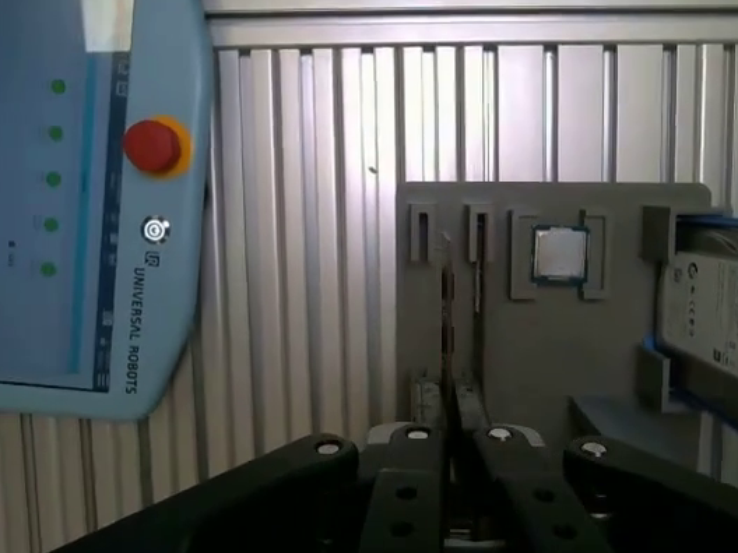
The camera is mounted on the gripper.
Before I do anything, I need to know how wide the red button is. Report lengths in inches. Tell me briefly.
Close to 1.2 inches.
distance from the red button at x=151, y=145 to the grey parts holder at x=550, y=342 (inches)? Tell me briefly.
Approximately 10.7 inches.
